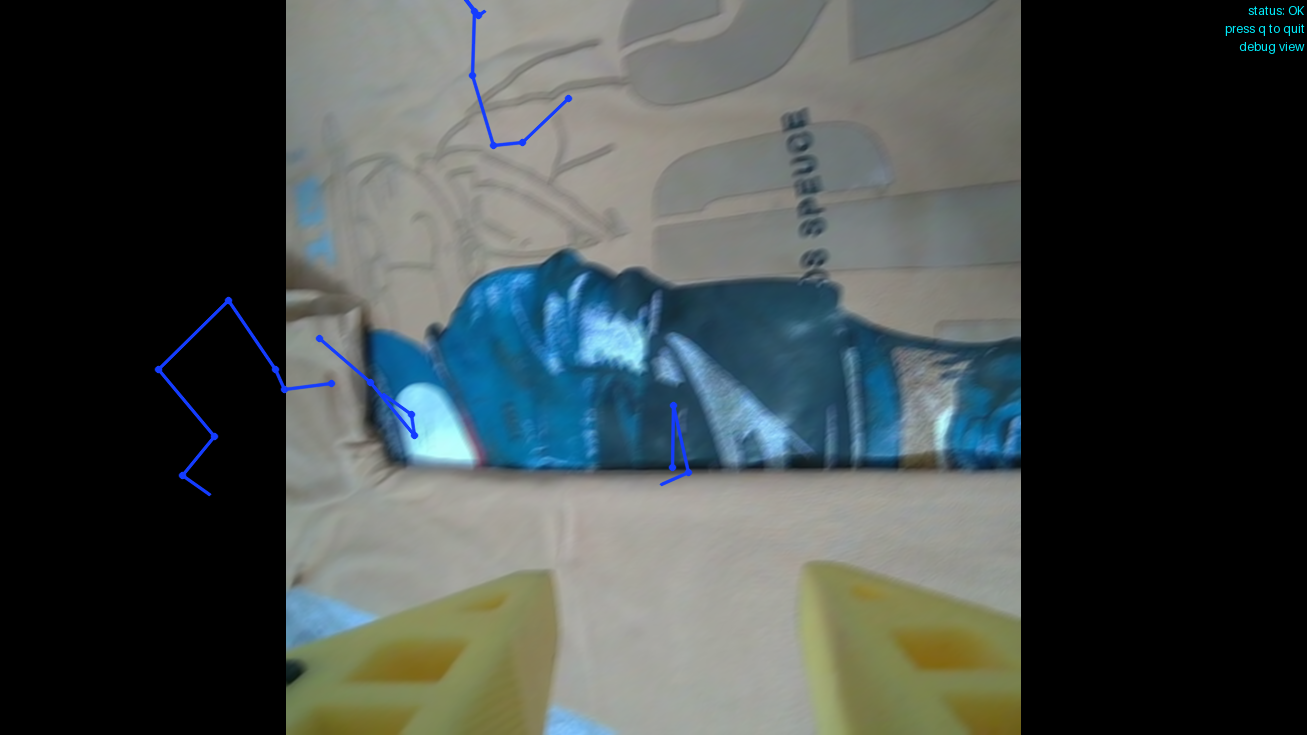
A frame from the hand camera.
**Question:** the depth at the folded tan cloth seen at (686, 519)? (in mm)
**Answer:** Roughly 198 mm.

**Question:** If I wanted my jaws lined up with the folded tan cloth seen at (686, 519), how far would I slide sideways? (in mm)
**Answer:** Right 4 mm.

